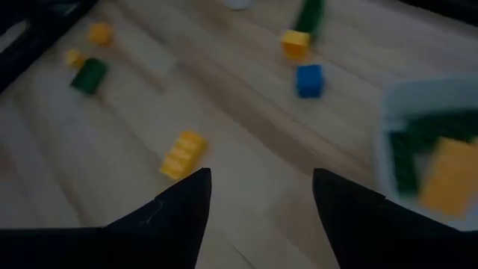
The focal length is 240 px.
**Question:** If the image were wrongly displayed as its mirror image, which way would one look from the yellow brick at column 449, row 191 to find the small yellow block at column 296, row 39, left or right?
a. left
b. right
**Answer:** b.

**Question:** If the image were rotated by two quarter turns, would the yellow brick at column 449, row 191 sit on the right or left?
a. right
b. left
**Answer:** b.

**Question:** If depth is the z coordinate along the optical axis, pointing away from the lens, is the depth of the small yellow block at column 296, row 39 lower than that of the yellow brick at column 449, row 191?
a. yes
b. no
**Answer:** b.

